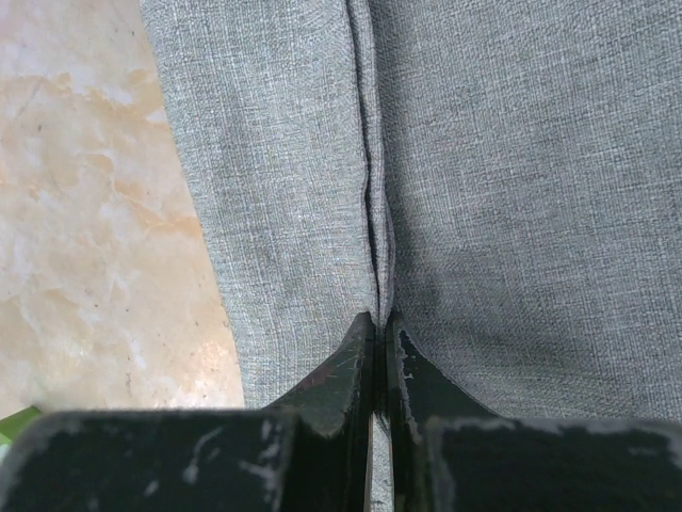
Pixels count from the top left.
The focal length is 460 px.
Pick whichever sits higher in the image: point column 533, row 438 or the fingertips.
the fingertips

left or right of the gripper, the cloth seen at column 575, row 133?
right

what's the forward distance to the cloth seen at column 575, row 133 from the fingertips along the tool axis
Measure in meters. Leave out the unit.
0.020

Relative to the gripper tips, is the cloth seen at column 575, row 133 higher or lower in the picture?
higher

